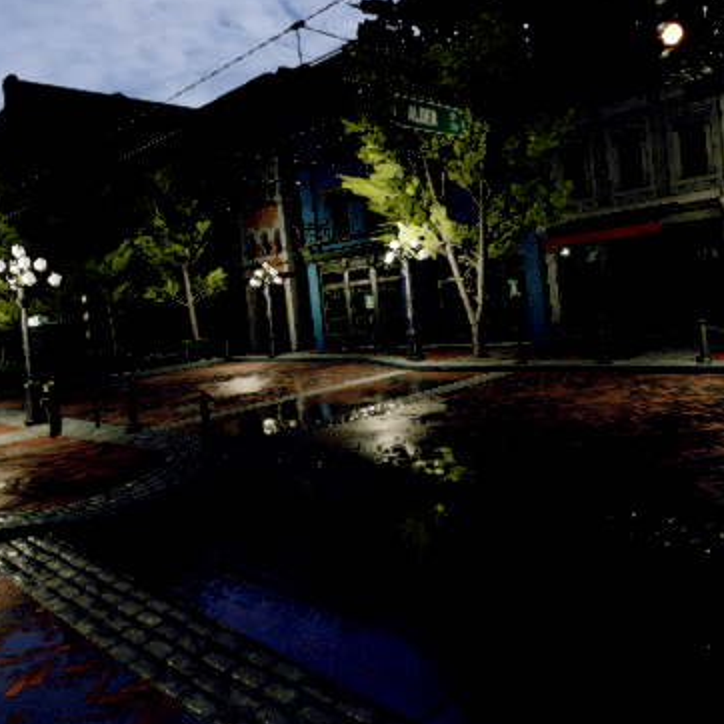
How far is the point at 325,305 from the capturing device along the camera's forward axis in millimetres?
25918

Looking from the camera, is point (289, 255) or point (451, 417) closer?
point (451, 417)

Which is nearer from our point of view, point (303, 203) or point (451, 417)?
point (451, 417)

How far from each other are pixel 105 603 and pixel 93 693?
1.19 meters

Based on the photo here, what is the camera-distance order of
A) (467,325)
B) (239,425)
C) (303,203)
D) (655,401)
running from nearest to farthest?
(655,401) → (239,425) → (467,325) → (303,203)

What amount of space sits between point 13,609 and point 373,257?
64.7 ft

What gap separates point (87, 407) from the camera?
54.9 ft

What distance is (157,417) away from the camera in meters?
13.8

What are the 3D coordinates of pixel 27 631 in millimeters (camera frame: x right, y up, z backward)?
(-2301, -1818, -4628)

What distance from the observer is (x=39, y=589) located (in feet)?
17.4

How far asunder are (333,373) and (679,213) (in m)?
10.2

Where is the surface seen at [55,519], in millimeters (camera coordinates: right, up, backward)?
(-3163, -1575, -6831)

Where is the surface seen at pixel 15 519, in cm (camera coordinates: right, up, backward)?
(-364, -160, -697)

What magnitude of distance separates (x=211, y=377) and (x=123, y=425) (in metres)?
8.08

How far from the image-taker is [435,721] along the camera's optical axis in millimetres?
3194

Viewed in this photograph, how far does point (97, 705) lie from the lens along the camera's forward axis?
367cm

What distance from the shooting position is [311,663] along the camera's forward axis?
150 inches

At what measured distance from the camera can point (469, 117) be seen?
1502cm

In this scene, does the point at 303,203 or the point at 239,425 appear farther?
the point at 303,203

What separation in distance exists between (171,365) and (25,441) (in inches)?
603

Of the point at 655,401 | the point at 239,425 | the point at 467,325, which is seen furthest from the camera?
the point at 467,325

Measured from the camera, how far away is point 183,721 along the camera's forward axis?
3438 mm

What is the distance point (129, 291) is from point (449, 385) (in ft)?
48.9
